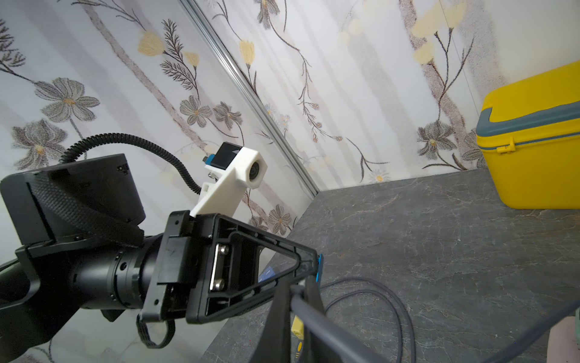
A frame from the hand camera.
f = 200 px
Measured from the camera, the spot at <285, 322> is 7.0 cm away.
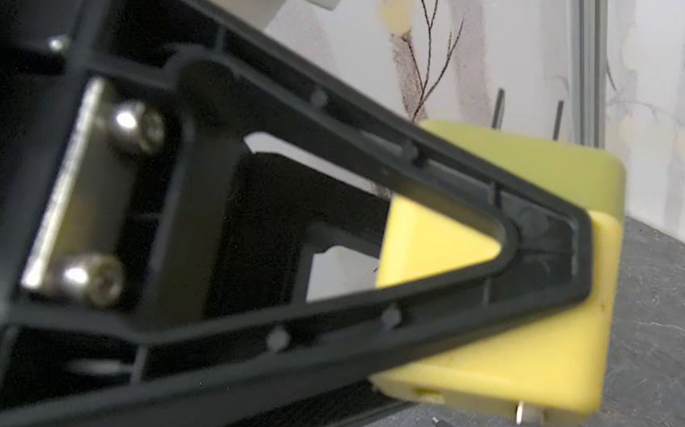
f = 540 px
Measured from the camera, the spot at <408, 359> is 7.9 cm away.
